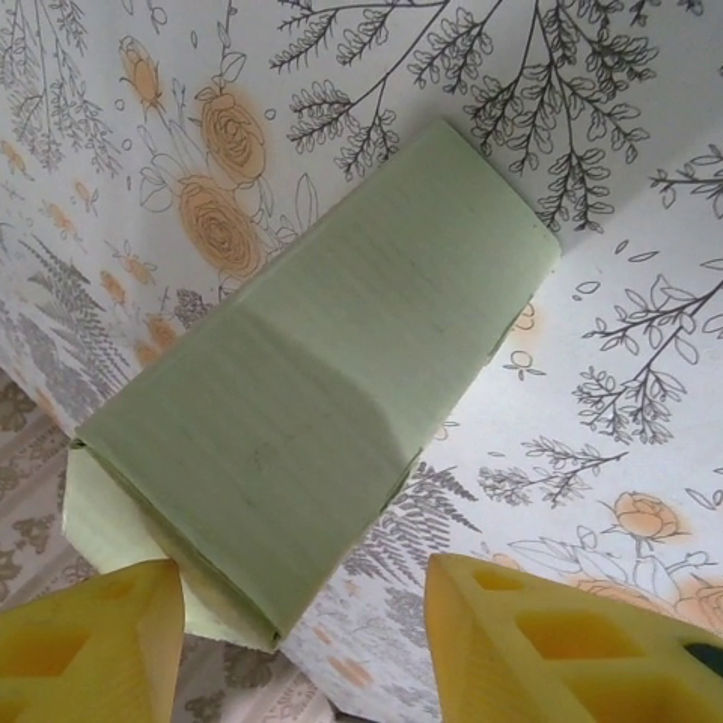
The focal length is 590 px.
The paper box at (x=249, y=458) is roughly 4 centimeters across.
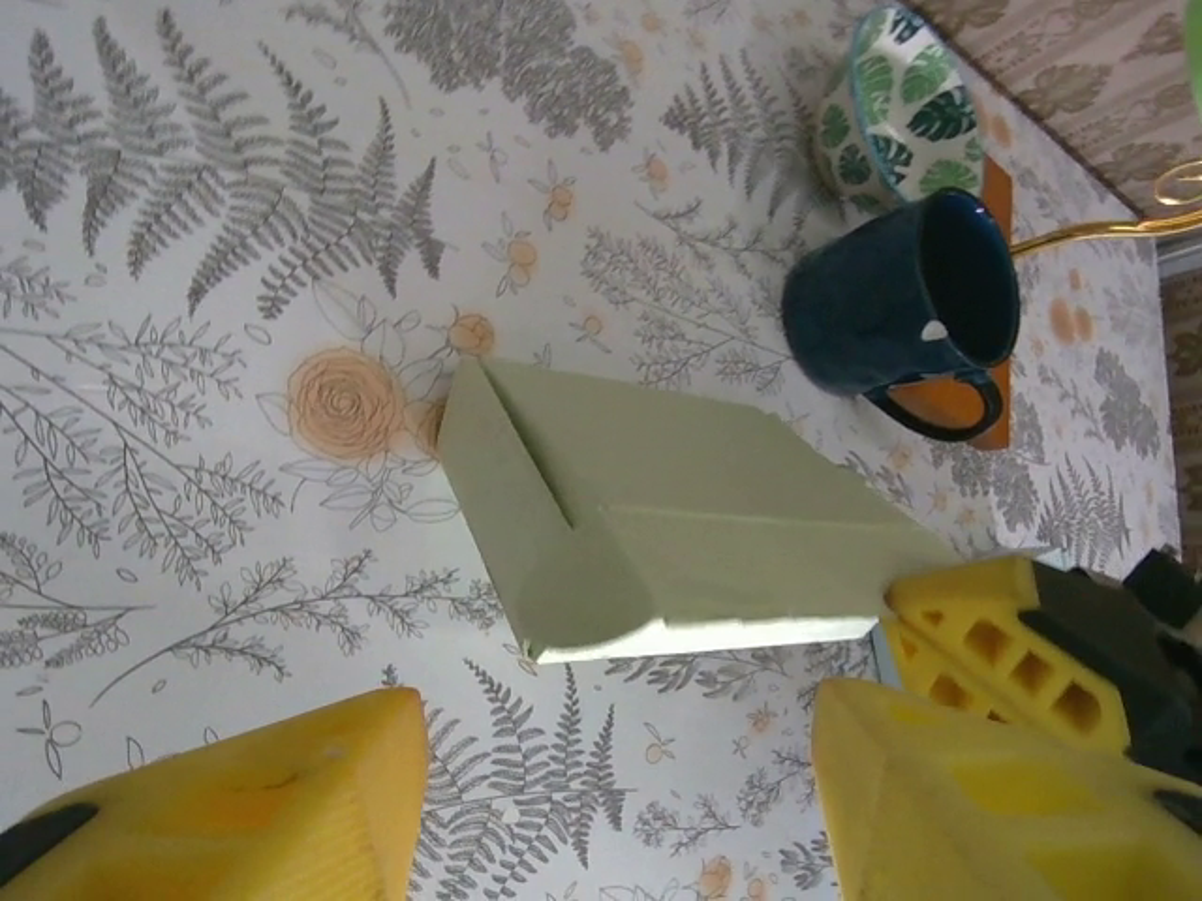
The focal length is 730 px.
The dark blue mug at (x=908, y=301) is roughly 11 centimeters across.
